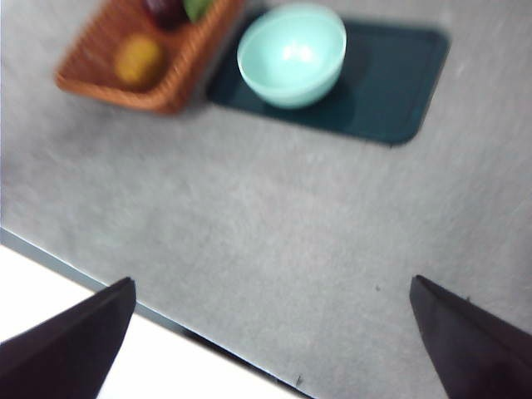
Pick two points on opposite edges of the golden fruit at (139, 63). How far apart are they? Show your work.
Physical size ≈ 6.8 cm
Edges: (128, 87), (152, 39)
Size in the image = √((152 − 128)² + (87 − 39)²) = 54 px
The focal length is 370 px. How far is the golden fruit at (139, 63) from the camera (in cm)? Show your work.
Depth = focal length × physical size / size in the image = 370 × 6.8 / 54 = 46.6 cm
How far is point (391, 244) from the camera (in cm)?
35.5
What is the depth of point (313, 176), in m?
0.403
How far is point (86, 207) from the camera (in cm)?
46.3
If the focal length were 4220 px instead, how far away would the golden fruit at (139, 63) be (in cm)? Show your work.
Depth = focal length × physical size / size in the image = 4220 × 6.8 / 54 = 531.4 cm
